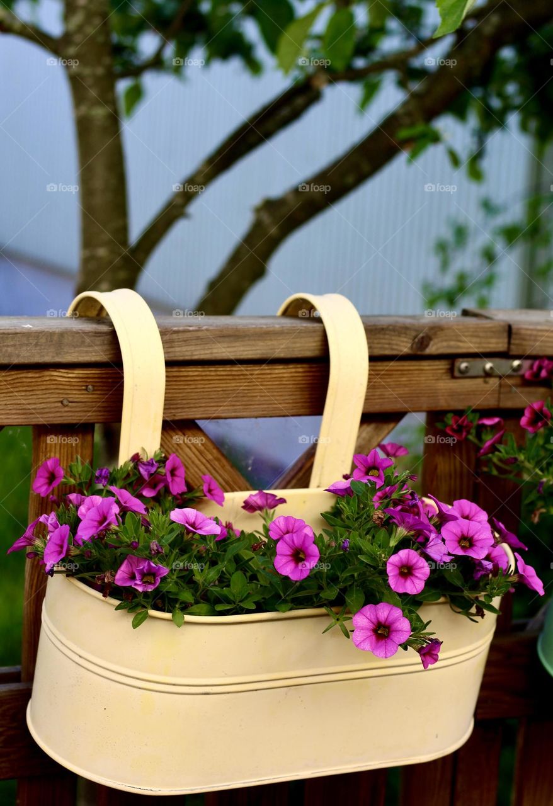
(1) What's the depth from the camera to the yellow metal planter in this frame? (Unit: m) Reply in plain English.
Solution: The depth at the yellow metal planter is 0.980 m.
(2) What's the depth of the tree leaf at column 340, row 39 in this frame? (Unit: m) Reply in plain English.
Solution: The depth at the tree leaf at column 340, row 39 is 1.509 m.
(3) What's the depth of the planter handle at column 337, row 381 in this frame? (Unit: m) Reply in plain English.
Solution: The depth at the planter handle at column 337, row 381 is 1.086 m.
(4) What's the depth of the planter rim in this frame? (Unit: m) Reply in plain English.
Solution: The depth at the planter rim is 0.957 m.
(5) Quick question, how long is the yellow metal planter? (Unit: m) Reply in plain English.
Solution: Along its longest axis, the yellow metal planter measures 0.340 m.
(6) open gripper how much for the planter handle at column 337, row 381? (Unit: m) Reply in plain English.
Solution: The physical width of the planter handle at column 337, row 381 comes out to 0.033 m.
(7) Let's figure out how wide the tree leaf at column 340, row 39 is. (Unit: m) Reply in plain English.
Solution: A gripper closing on the tree leaf at column 340, row 39 needs an opening of about 0.036 m.
